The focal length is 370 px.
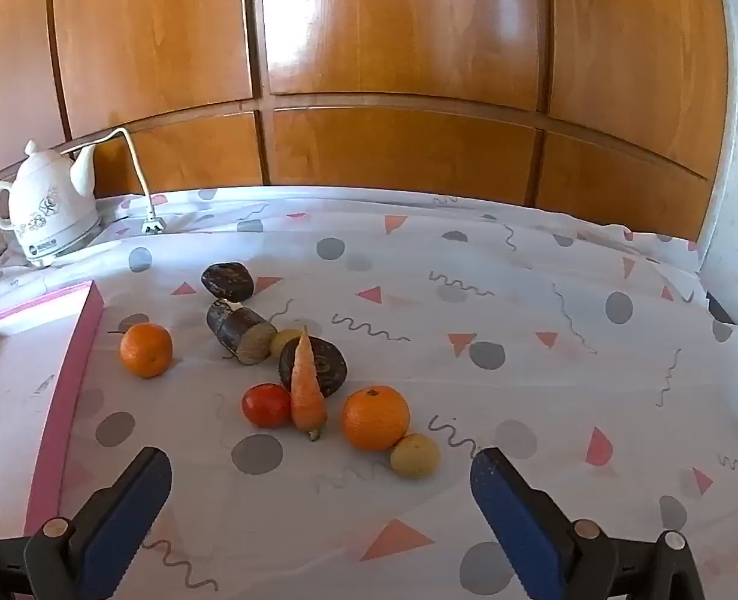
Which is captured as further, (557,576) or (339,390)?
(339,390)

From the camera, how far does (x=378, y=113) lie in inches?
17.34

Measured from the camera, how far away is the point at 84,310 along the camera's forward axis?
247 mm

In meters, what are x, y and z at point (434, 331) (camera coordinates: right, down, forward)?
(0.054, 0.025, 0.296)

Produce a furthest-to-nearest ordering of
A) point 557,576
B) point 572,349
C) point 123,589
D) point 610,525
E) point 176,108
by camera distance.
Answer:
point 176,108
point 572,349
point 610,525
point 123,589
point 557,576

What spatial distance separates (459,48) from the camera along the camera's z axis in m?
0.38

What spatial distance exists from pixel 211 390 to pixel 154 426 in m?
0.05

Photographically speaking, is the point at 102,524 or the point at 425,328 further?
the point at 425,328

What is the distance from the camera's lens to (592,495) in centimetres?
17.2

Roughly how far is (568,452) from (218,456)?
0.22 meters

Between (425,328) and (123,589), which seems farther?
(425,328)

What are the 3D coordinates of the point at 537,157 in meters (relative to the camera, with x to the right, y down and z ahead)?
(0.240, -0.203, 0.452)

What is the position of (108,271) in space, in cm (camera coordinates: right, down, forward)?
(-29.4, -4.1, 34.5)

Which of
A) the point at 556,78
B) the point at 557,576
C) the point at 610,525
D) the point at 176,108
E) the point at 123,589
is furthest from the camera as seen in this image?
the point at 176,108

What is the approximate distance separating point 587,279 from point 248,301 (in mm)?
366

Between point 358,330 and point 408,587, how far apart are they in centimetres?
19.5

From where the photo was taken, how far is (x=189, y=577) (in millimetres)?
122

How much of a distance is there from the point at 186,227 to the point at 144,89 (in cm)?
24.1

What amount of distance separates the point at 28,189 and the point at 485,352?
60.5cm

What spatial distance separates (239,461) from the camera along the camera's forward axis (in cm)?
18.4

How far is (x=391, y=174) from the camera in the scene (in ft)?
1.59

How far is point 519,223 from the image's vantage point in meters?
0.47

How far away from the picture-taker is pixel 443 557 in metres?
0.14
